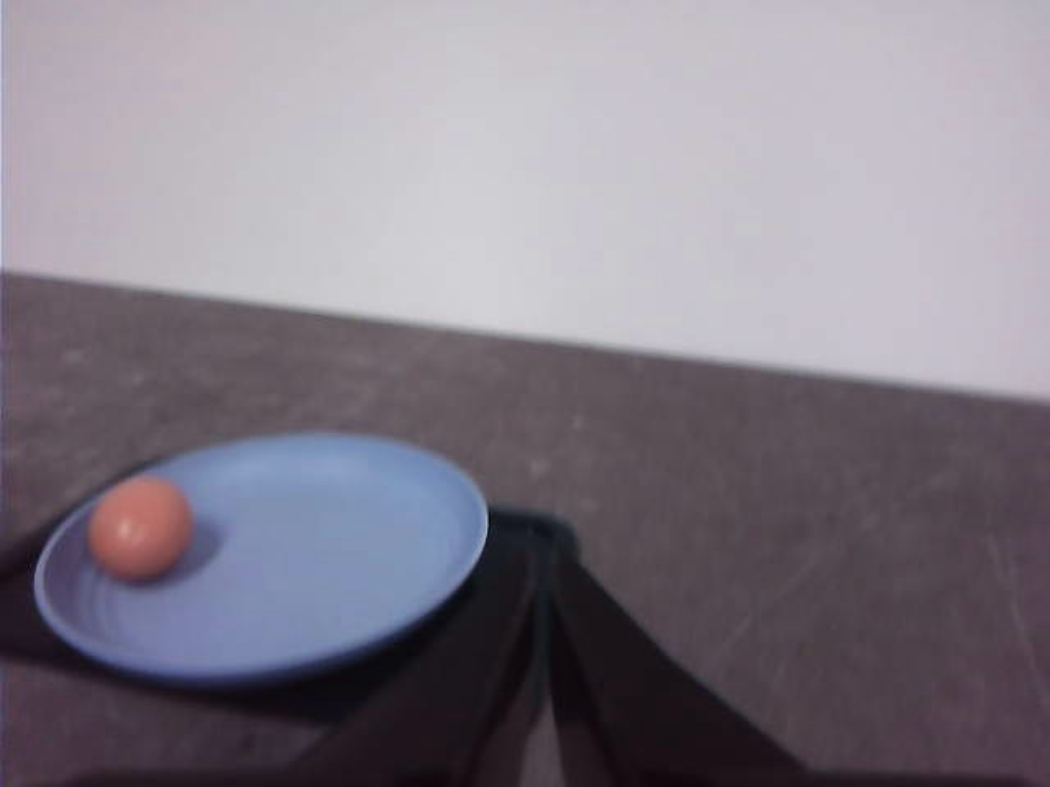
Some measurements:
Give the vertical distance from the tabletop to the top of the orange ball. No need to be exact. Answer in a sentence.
The top of the orange ball is 5 cm above the tabletop.
